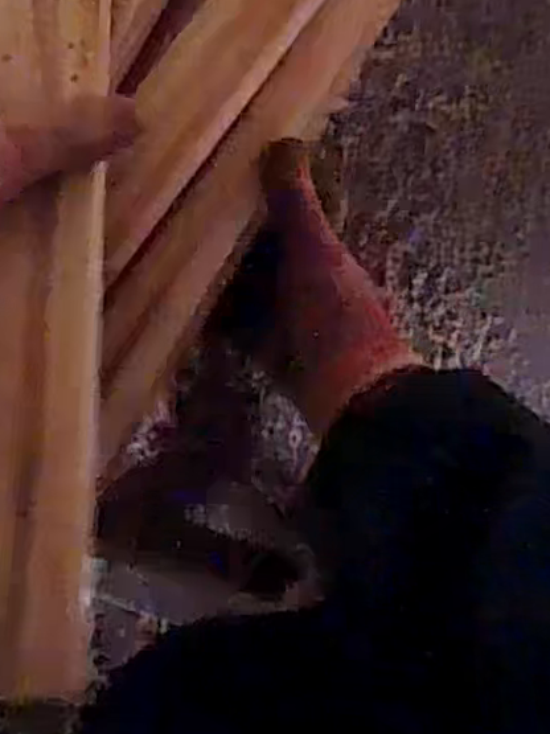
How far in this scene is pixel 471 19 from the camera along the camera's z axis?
20.31 inches

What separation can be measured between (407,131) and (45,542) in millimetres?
351

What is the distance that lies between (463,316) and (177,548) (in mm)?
234

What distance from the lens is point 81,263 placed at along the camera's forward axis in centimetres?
31.9

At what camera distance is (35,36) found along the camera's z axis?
33.3 cm

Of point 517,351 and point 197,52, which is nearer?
point 197,52

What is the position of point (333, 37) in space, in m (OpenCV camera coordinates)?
(0.030, -0.167, 0.404)

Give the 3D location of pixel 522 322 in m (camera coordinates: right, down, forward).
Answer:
(0.161, -0.032, 0.567)

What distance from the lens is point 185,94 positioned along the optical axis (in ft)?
1.182

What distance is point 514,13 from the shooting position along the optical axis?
525mm

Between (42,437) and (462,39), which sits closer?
(42,437)

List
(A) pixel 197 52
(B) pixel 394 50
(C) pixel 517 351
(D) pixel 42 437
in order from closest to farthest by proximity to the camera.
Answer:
(D) pixel 42 437, (A) pixel 197 52, (B) pixel 394 50, (C) pixel 517 351

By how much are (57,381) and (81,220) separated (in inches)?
2.58

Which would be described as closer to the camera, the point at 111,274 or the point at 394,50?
the point at 111,274

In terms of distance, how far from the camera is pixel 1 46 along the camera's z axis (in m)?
0.334

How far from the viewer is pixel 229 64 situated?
1.185ft

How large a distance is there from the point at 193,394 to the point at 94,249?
20.1 centimetres

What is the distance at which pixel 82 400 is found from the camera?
312mm

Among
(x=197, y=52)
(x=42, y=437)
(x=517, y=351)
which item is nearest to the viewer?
(x=42, y=437)

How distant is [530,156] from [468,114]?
0.051 metres

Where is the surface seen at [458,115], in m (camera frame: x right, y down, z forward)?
(0.118, -0.162, 0.529)

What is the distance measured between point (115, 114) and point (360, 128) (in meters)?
0.230

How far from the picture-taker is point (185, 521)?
0.514 m
